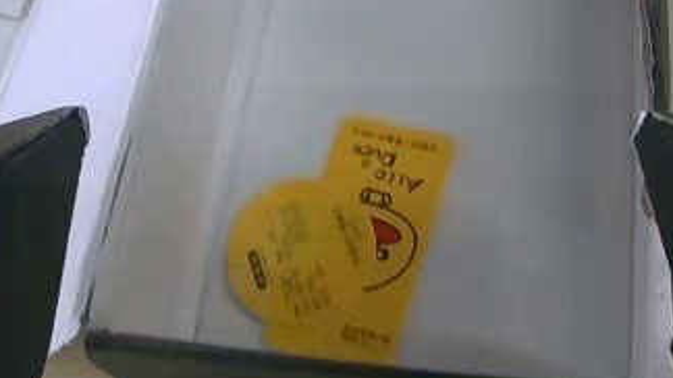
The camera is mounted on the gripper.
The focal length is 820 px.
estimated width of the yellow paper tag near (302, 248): 4 centimetres.
